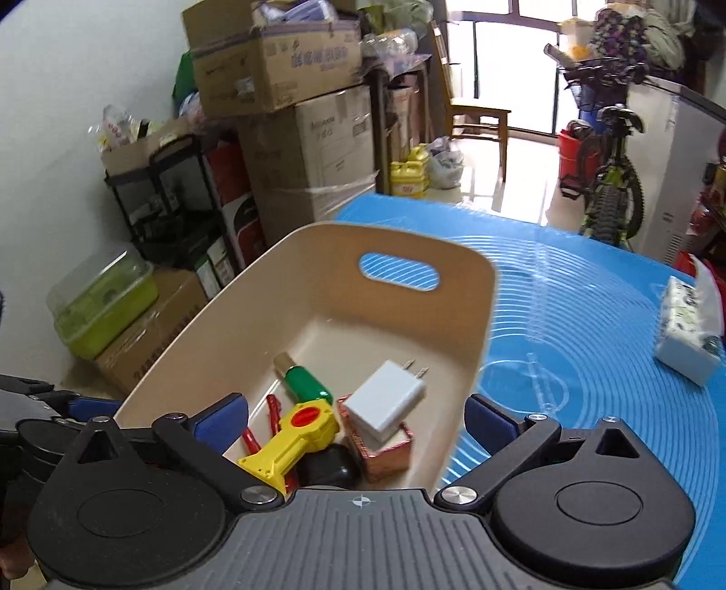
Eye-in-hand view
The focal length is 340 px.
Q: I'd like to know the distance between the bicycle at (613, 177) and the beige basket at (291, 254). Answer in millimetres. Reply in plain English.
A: roughly 923 millimeters
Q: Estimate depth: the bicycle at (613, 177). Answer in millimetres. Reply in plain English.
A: 693 millimeters or so.
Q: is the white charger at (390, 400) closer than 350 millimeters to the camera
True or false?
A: true
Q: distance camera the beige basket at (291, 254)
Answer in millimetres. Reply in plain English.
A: About 316 millimeters from the camera.
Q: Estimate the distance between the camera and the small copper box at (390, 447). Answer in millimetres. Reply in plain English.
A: It's roughly 213 millimeters from the lens.
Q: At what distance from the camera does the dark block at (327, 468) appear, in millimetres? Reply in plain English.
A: Roughly 238 millimeters from the viewpoint.
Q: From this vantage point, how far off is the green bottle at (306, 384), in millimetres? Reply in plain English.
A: The camera is 297 millimeters from the green bottle at (306, 384).
